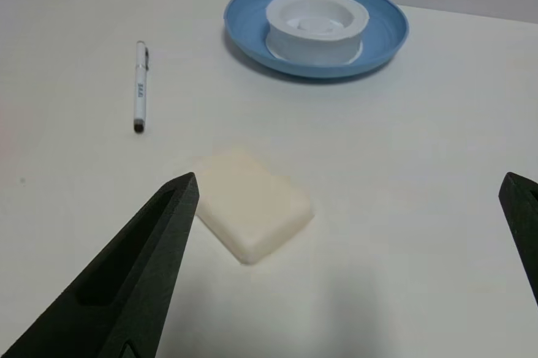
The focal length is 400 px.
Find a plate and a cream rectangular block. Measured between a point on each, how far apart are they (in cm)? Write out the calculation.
Plate: pixel (390, 29), depth ≈ 45.3 cm
Cream rectangular block: pixel (252, 205), depth ≈ 26.2 cm
Difference in the image plane ≈ 23.8 cm
Depth difference = 45.3 - 26.2 = 19.1 cm
Straight-line distance = sqrt(difference in the image plane^2 + depth difference^2) = sqrt(23.8^2 + 19.1^2) = 30.5 cm
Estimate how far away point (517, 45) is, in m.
0.477
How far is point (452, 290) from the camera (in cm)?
26.3
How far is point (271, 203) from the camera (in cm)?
26.4
